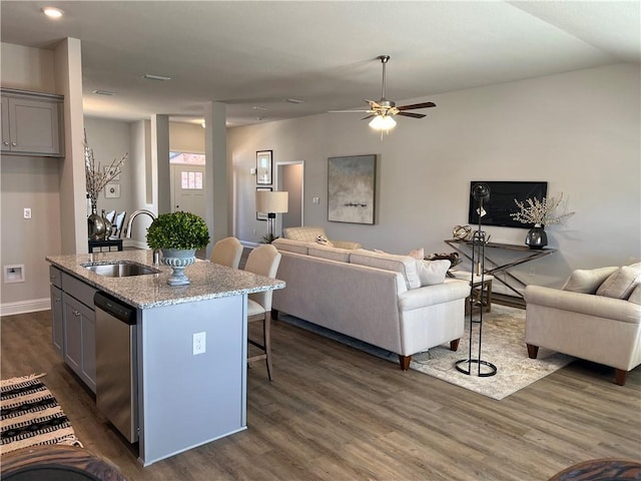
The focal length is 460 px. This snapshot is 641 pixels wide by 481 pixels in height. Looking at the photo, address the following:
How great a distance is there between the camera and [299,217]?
1154 cm

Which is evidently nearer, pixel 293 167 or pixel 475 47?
pixel 475 47

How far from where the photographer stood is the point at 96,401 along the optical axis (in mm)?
2980

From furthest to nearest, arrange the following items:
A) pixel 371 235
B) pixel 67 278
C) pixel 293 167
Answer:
1. pixel 293 167
2. pixel 371 235
3. pixel 67 278

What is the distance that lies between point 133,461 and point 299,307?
248 cm

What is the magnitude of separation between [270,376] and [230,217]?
8743 millimetres

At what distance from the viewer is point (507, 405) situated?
323 centimetres

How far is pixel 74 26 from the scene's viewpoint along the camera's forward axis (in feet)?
14.0

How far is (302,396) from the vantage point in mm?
3307

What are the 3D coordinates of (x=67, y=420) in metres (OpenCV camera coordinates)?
(-1.58, 1.12, 2.87)

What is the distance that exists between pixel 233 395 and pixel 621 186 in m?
5.01

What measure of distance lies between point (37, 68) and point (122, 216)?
438 cm

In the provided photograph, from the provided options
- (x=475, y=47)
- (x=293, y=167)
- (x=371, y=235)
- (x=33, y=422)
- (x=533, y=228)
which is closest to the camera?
(x=33, y=422)

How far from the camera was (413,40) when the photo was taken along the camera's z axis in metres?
4.48

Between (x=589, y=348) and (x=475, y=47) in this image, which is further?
(x=475, y=47)

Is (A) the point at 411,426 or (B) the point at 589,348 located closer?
(A) the point at 411,426

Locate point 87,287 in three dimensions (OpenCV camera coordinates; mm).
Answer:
(-1505, 301, 2980)

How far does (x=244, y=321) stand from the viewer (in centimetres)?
276

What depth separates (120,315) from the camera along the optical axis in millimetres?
2475

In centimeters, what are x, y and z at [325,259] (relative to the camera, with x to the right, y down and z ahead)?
(4, 18, 445)

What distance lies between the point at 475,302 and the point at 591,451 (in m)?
3.04

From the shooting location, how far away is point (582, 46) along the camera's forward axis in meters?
4.64

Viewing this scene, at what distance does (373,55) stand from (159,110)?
214 inches
